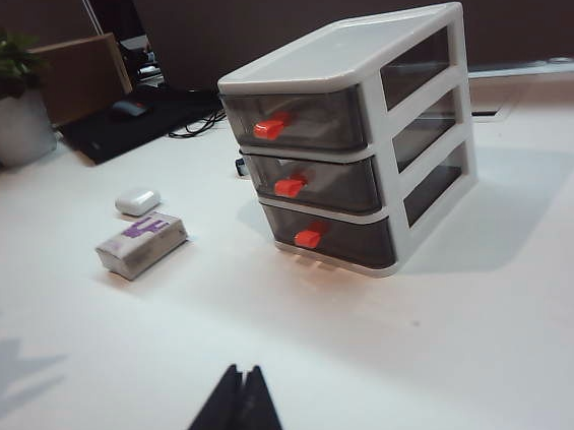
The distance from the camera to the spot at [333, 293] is 345 millimeters.
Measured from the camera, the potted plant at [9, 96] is 870 millimeters away.
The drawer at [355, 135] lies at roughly 290 millimeters from the camera.
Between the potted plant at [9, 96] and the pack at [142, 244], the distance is 630 millimeters.
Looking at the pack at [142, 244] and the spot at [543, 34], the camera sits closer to the pack at [142, 244].
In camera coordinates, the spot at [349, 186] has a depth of 314 millimeters.
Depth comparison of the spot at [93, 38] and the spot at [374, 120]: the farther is the spot at [93, 38].
